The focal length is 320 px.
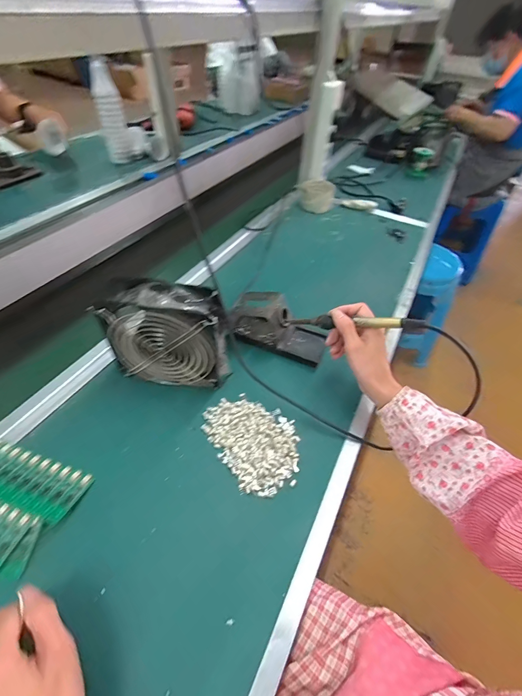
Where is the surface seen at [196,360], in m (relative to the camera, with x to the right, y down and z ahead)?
(-0.085, 0.017, 0.426)

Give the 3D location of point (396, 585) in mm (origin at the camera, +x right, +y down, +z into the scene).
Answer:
(427, 746, 1004)

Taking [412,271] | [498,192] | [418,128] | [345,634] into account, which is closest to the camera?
[345,634]

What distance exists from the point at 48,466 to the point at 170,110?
1.157 meters

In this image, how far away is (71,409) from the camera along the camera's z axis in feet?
1.441

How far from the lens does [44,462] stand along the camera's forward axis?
1.257 ft

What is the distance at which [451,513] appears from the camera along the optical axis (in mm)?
365

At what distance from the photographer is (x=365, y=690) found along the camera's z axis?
35.2cm

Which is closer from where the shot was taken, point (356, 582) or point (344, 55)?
point (356, 582)

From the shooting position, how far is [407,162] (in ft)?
3.874

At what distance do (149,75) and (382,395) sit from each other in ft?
3.927

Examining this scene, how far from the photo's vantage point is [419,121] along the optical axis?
1296 mm

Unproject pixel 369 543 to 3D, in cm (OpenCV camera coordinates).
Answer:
(35.9, 64.7, 105.7)

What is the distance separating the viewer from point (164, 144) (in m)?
1.102

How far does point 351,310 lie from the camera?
436 millimetres

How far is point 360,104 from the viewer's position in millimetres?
2196

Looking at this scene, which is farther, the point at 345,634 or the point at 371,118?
the point at 371,118

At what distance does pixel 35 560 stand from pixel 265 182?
3.193 feet

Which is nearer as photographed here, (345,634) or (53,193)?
(345,634)

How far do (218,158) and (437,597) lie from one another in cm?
141.8

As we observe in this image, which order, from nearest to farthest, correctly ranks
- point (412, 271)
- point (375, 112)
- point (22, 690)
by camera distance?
point (22, 690)
point (412, 271)
point (375, 112)

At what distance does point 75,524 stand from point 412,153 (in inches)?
56.95

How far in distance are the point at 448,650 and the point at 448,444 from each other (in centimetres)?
96.0
